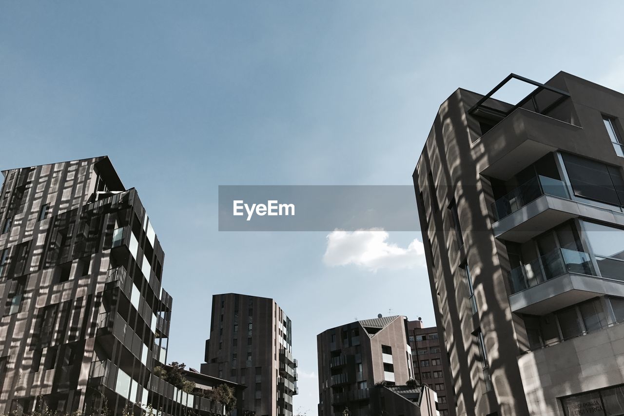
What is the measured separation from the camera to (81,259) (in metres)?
29.9

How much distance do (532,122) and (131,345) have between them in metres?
26.5

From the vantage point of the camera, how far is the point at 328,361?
3073 inches

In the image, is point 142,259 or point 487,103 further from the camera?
point 142,259

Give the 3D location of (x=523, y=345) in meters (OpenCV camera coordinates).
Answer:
(8.35, 5.42, 18.92)

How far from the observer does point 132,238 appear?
31.7 metres

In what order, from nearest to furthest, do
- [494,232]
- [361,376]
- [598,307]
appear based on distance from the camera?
[598,307]
[494,232]
[361,376]

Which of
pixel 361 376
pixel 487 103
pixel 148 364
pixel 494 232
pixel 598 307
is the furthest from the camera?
pixel 361 376

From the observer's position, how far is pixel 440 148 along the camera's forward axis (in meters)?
27.0

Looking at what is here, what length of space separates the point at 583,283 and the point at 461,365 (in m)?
8.35

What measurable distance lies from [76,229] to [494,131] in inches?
1020

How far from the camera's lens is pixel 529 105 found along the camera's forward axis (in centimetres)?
2519

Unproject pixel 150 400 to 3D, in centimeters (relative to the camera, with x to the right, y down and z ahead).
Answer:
(-1238, 1475, 3678)

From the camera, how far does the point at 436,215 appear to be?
28.6m

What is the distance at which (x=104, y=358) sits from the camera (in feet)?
95.1

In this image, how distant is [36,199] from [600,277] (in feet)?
113

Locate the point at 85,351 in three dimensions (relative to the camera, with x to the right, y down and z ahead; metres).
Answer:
(-12.32, 7.81, 26.08)

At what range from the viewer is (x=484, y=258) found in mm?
21516

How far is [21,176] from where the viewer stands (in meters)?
36.1

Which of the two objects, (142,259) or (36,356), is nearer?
(36,356)

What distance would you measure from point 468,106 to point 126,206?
22.3 metres

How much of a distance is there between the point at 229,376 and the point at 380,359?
24819 mm

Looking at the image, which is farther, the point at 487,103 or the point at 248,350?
the point at 248,350
